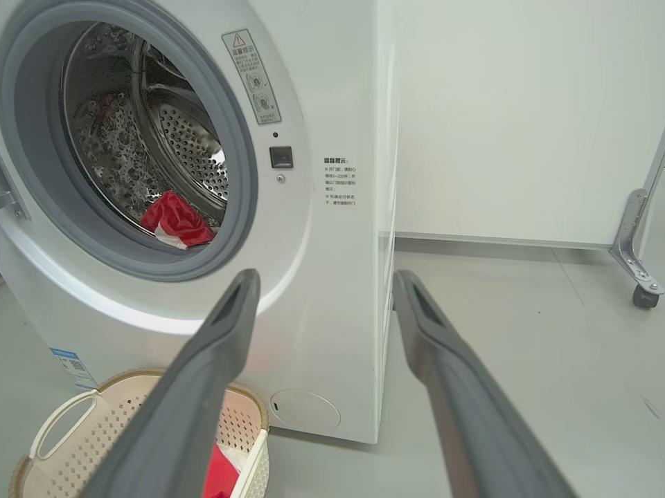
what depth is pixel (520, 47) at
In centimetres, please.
Pixel (520, 47) sits about 69.1 cm away.
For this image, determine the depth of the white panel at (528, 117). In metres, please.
Depth: 0.761 m.
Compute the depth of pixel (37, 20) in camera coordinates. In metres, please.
About 0.289 m from the camera.
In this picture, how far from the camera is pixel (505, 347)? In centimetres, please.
70.5 cm, roughly.
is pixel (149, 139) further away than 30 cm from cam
yes
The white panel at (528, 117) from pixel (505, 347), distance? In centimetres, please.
My estimate is 49.6 cm.
